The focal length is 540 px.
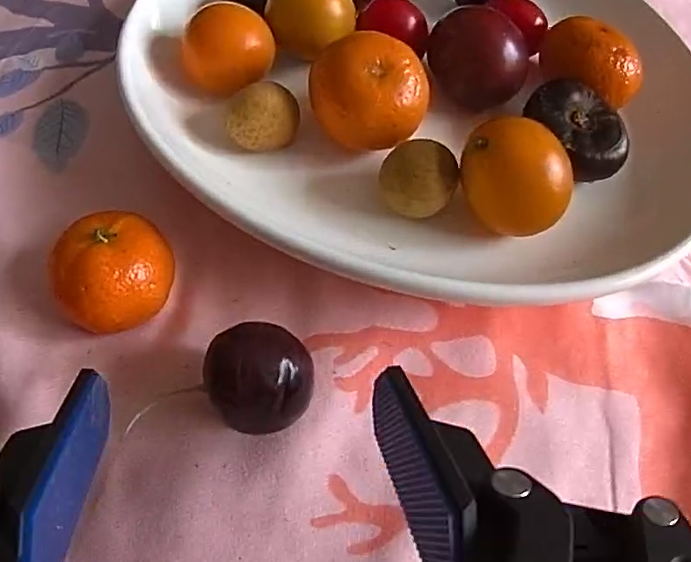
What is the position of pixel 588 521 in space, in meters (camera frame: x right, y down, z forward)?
(0.043, 0.041, 0.080)

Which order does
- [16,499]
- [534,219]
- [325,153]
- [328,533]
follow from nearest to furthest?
1. [16,499]
2. [328,533]
3. [534,219]
4. [325,153]

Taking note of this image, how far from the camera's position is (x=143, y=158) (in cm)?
18.9

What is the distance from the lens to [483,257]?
165 millimetres

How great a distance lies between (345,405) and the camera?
0.148 meters

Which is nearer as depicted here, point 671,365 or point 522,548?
point 522,548

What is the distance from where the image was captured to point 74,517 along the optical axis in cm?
8.5

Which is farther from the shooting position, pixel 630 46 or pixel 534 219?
pixel 630 46

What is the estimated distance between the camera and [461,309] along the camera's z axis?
16.7 cm

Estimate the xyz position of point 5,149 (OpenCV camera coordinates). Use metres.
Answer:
(-0.139, -0.054, 0.187)

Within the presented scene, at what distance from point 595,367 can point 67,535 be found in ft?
0.494

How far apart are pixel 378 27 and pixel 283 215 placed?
89 mm

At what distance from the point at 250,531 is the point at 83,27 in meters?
0.249

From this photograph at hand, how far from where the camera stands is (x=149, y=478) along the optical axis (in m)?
0.131

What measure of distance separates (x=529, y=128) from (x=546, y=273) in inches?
1.67

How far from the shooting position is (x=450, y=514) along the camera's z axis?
7.8cm

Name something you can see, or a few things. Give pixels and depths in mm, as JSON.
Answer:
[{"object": "mandarin", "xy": [112, 271], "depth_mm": 134}, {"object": "dark cherry", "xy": [257, 388], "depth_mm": 123}, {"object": "white plate", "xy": [428, 283], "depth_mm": 128}]

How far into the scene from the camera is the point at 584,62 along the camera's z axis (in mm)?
187
